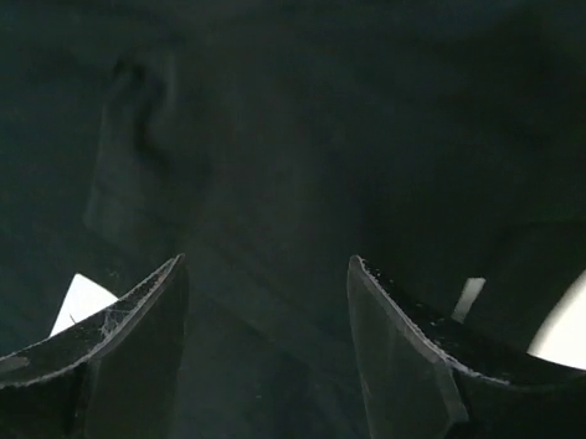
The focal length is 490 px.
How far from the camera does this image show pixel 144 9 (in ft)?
0.70

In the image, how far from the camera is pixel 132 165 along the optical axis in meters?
0.22

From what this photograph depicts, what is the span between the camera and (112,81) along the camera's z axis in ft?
0.73

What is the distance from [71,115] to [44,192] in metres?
0.04

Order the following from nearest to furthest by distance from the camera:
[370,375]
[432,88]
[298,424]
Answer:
[370,375], [432,88], [298,424]

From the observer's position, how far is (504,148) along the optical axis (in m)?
0.20

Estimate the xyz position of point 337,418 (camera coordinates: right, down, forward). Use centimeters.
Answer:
(2.0, 9.4, 23.1)

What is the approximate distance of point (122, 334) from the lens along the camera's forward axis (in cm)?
8.9

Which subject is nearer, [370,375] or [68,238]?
[370,375]

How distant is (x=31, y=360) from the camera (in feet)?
0.25

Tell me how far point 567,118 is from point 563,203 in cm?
3.5

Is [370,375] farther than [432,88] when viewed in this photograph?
No

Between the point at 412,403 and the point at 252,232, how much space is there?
0.471ft

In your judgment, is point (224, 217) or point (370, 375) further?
point (224, 217)

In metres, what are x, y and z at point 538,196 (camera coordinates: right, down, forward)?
(0.101, -0.010, 0.203)

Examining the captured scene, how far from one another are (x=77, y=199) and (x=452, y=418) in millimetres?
215

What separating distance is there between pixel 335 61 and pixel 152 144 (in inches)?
3.58

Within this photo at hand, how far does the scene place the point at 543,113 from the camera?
7.76 inches

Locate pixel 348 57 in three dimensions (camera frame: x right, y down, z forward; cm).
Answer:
(2.3, -6.8, 20.4)

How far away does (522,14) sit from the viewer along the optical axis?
0.627ft

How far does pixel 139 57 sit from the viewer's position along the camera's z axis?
21.8 cm

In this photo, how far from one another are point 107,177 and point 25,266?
0.220 feet

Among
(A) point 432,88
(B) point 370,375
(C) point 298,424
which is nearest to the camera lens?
(B) point 370,375
